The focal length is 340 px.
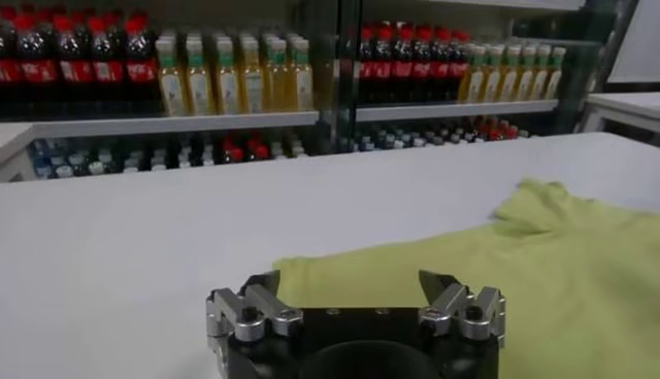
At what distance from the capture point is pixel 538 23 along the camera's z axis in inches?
55.12

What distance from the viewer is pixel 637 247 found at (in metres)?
0.371

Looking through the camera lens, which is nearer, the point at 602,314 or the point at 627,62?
the point at 602,314

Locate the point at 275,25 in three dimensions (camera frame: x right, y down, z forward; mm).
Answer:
(-190, -593, 1182)

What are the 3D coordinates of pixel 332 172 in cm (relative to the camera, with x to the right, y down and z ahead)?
(0.4, -3.3, 50.3)

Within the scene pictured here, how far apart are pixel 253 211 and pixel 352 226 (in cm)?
11.8

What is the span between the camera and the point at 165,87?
897 mm

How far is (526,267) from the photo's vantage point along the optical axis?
13.18 inches

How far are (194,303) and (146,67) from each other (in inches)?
31.63

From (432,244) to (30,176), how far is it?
76.3cm

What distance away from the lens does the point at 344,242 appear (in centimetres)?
36.1

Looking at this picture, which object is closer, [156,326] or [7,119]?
[156,326]

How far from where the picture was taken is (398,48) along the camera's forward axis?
1.070 meters

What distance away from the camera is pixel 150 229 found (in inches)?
14.24

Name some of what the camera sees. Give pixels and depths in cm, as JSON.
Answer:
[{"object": "T-shirt", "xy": [536, 268], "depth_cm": 33.3}]

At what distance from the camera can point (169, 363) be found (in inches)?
9.10

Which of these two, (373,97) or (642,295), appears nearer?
(642,295)

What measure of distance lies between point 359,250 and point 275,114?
0.736 meters
